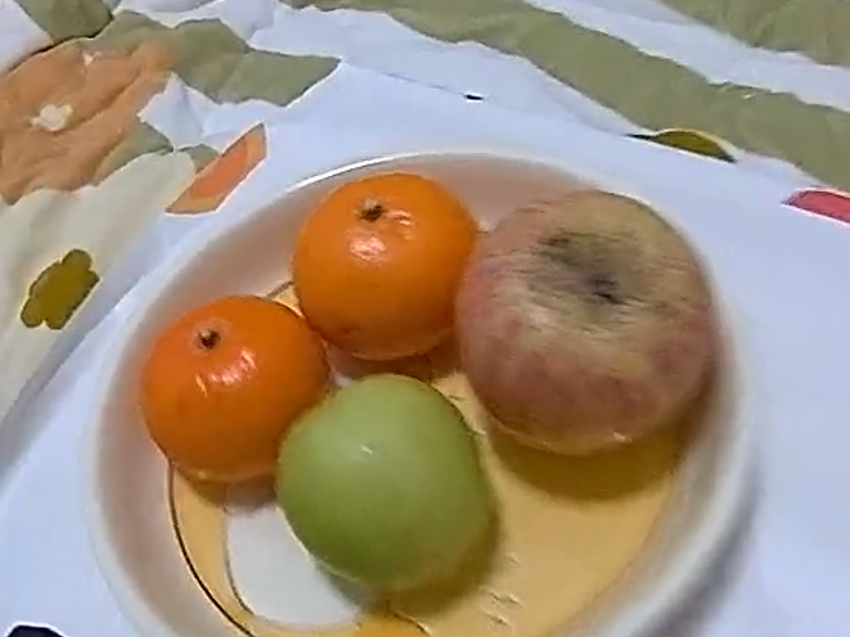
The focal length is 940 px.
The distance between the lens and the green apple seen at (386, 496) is 23 centimeters.
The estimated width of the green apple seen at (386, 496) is 5 centimeters.
